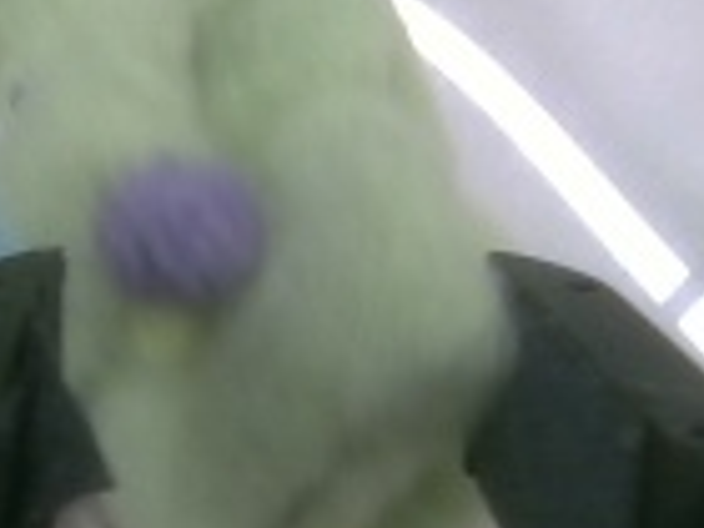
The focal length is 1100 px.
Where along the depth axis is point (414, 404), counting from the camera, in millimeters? 87 millimeters.
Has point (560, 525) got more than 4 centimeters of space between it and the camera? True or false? True.
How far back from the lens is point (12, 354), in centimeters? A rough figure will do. 8 centimeters.
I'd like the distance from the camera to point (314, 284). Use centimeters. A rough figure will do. 9 centimeters.
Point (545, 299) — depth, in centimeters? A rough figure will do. 9 centimeters.
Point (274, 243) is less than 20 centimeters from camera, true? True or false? True.
